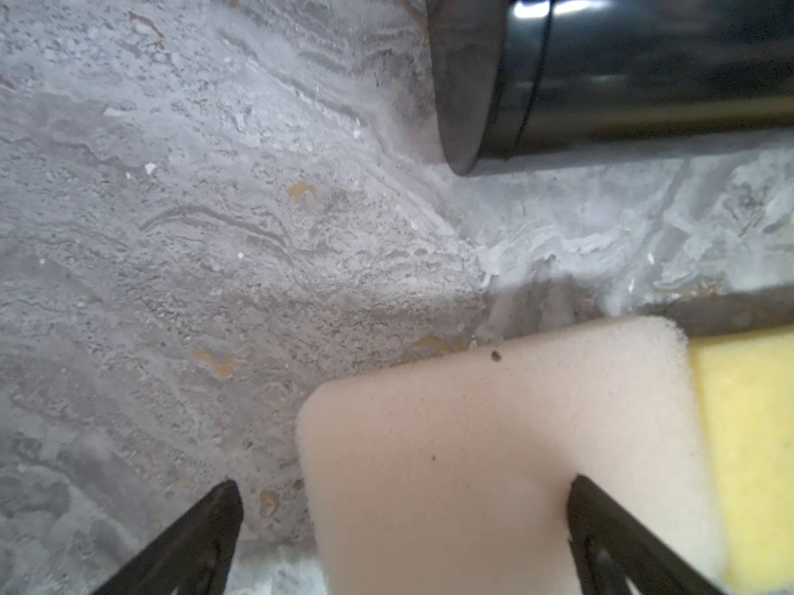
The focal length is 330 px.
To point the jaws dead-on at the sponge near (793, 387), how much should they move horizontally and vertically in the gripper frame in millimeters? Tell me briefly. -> The move is 115 mm right and 23 mm up.
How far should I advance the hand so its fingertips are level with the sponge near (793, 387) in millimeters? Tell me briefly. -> Looks like 15 mm.
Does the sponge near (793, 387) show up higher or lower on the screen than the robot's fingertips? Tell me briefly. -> In the image, the sponge near (793, 387) appears higher than the robot's fingertips.
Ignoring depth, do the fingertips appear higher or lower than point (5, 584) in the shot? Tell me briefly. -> In the shot, the fingertips appear higher than point (5, 584).
